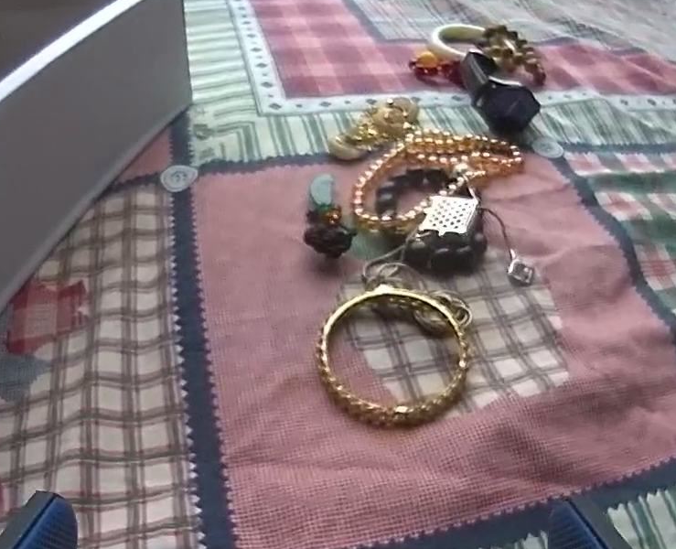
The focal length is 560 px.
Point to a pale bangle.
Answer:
[452,39]

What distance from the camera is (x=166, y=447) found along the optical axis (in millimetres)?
215

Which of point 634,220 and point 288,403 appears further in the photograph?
point 634,220

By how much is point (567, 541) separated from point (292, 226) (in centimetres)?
23.4

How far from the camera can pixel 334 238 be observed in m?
0.280

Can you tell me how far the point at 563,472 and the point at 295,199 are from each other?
20.3 cm

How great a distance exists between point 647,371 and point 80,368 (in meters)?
0.273

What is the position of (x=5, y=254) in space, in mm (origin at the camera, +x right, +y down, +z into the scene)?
(-165, -14, 248)

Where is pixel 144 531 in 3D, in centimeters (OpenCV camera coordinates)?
(-7.1, 9.3, 18.2)

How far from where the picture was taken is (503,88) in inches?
14.14

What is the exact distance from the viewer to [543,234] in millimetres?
312

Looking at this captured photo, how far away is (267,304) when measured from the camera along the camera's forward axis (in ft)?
0.881

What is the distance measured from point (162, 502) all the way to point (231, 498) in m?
0.027

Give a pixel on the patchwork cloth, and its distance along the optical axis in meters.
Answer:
(635, 318), 0.275 meters

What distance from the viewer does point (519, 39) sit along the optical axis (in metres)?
0.469

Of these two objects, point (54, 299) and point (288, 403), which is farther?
point (54, 299)

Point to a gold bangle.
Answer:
(394,362)

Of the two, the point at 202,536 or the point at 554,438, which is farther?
the point at 554,438

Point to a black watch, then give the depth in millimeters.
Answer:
(507, 99), 365 millimeters

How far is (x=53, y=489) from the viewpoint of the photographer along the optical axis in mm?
191

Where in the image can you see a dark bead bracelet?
(452,254)

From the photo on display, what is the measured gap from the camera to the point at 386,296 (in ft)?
0.887
